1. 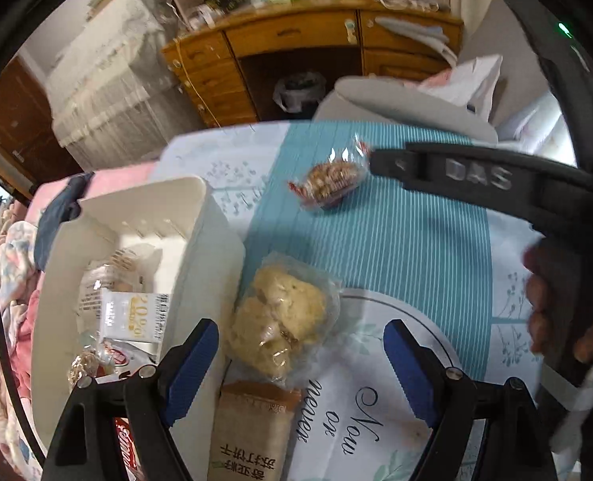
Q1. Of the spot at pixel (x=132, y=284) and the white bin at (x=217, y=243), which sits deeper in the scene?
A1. spot at pixel (x=132, y=284)

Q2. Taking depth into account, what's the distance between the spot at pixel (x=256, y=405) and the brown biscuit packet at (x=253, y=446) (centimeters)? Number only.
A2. 3.6

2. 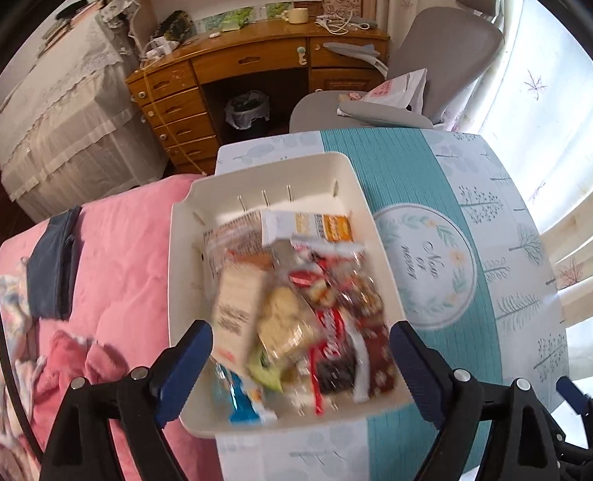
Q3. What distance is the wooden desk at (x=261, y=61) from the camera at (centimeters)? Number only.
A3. 82.6

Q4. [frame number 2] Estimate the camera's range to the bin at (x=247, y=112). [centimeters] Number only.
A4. 126.0

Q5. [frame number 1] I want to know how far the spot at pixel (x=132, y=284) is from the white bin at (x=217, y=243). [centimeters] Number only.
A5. 13.2

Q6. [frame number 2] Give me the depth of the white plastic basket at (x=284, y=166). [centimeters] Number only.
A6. 32.9

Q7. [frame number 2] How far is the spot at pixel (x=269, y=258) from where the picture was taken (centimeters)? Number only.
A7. 29.6

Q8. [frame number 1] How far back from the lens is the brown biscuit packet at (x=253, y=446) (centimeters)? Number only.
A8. 13.3

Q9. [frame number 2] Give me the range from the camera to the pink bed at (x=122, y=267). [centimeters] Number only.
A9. 51.5

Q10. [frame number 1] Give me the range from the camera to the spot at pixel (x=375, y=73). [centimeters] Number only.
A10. 71.1

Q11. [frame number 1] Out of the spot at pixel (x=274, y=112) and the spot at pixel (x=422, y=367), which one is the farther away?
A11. spot at pixel (x=274, y=112)

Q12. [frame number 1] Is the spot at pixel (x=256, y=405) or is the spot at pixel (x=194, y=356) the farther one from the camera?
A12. spot at pixel (x=256, y=405)

